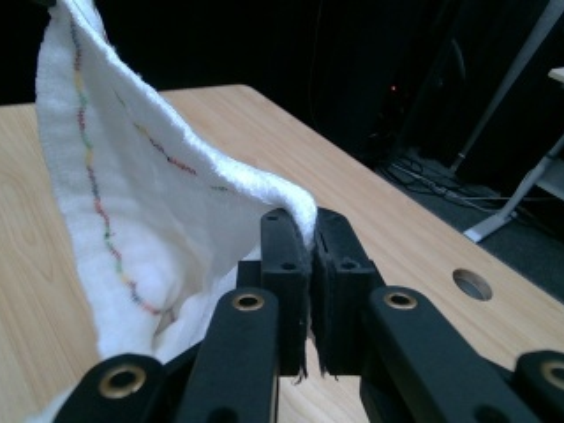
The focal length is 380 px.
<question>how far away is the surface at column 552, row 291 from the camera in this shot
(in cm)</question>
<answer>162.6 cm.</answer>
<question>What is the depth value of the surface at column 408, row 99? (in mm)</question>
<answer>1880 mm.</answer>
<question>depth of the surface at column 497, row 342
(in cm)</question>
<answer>40.5 cm.</answer>
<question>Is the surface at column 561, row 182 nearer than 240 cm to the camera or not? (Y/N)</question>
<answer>Y.</answer>
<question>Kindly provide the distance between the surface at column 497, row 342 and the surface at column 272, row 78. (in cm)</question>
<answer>131.4 cm.</answer>
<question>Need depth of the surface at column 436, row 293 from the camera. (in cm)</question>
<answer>43.8 cm.</answer>
